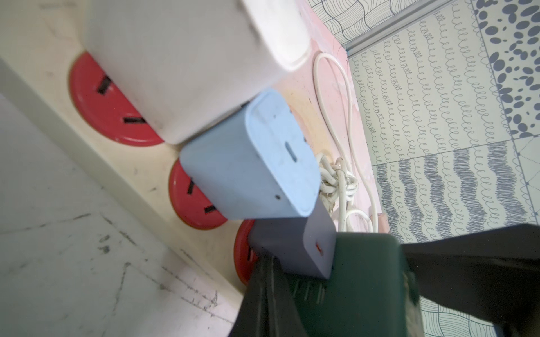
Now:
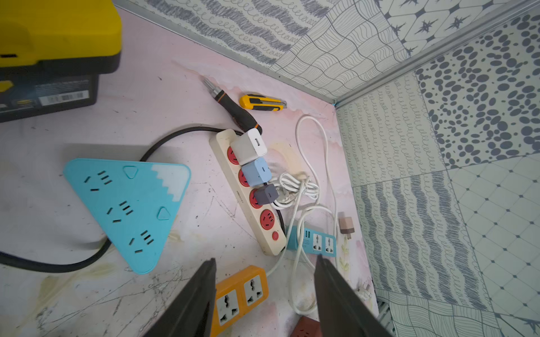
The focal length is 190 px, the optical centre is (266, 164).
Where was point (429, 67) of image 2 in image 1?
out of view
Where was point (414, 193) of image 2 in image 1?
[457, 173]
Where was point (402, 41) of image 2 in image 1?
out of view
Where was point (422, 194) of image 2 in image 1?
[471, 174]
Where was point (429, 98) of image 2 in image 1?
[492, 36]
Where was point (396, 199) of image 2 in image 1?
[429, 181]
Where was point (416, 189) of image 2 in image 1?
[462, 168]
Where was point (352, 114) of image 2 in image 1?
[366, 66]
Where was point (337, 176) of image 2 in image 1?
[360, 154]
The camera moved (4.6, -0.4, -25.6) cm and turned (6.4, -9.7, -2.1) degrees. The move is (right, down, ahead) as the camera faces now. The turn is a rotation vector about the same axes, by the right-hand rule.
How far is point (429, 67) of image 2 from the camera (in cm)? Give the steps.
Match in image 1: out of view, so can't triangulate
Estimated depth: about 60.9 cm
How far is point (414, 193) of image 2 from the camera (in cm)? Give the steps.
Match in image 1: (457, 173)
Lens distortion: small
Without the rotation = (457, 173) rotated by (-6.4, 9.7, 2.1) degrees = (539, 209)
Shift in x = 539 - 414 = 125 px
Pixels from centre = 539 - 266 = 273 px
Depth = (focal length * move right - pixels from centre * move ahead) / shift = (190 * 4.6 - 273 * (-25.6)) / 125 = (874 - (-6988.8)) / 125 = 7862.8 / 125 = 62.9 cm
